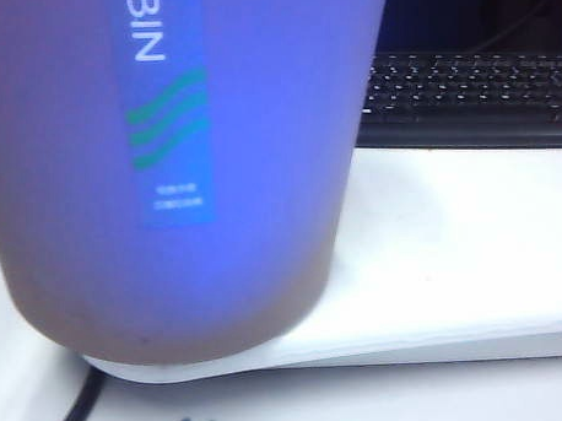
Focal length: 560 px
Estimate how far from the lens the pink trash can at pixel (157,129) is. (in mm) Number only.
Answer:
170
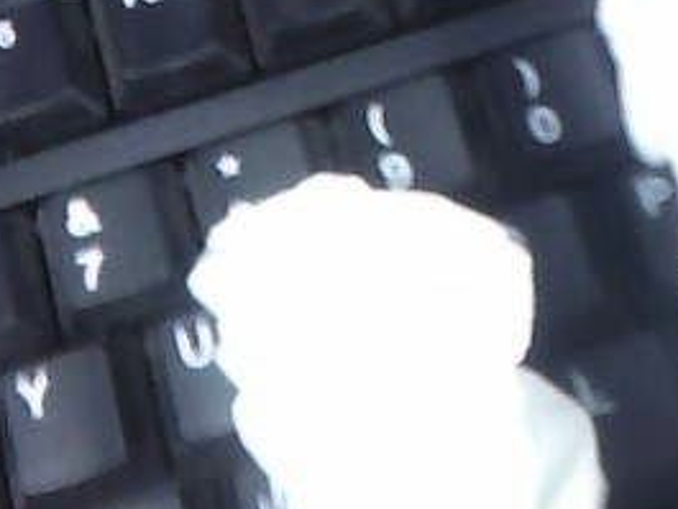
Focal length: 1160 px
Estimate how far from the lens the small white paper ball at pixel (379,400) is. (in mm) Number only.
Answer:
109
